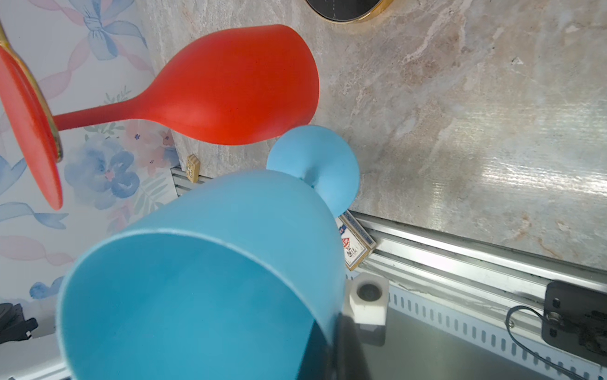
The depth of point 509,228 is 12.3 inches.
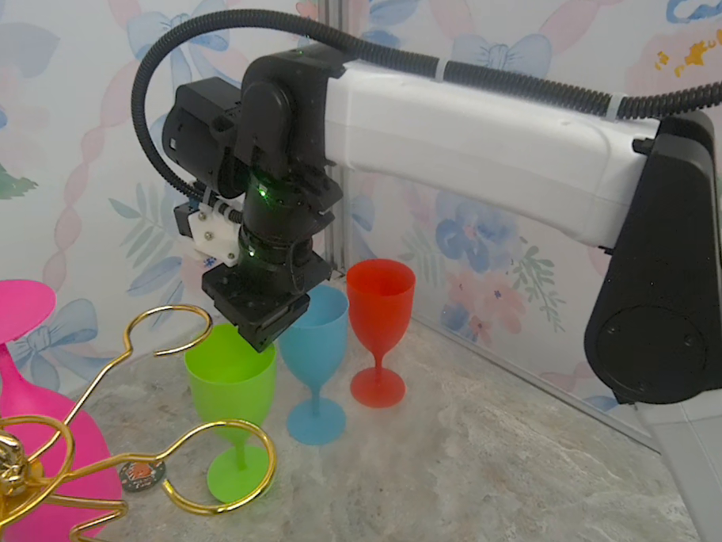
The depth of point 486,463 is 24.2 inches.
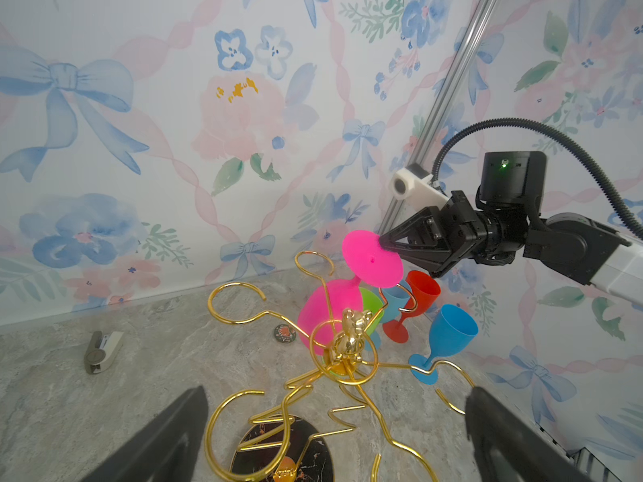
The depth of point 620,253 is 10.3 inches.
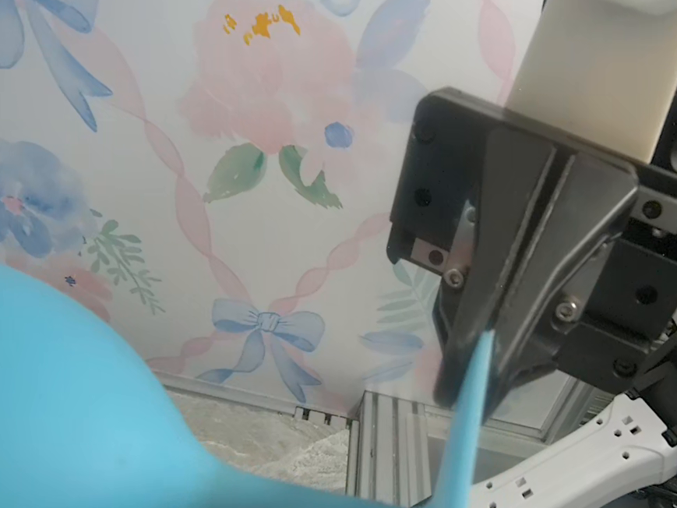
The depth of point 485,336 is 4.1 inches.
